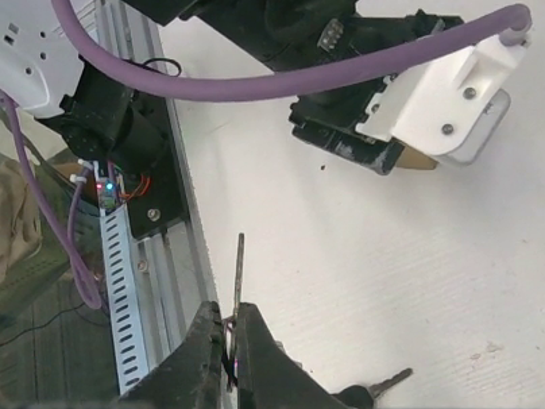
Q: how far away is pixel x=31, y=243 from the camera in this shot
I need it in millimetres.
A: Estimated at 896 millimetres.
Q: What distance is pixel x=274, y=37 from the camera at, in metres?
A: 0.287 metres or so.
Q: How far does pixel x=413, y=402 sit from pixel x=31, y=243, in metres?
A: Somewhere around 0.743 metres.
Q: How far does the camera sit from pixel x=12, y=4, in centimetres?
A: The camera is 41.4 centimetres from pixel x=12, y=4.
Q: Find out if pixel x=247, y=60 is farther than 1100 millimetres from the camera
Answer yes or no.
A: No
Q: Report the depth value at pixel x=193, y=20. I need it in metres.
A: Roughly 0.649 metres from the viewpoint.
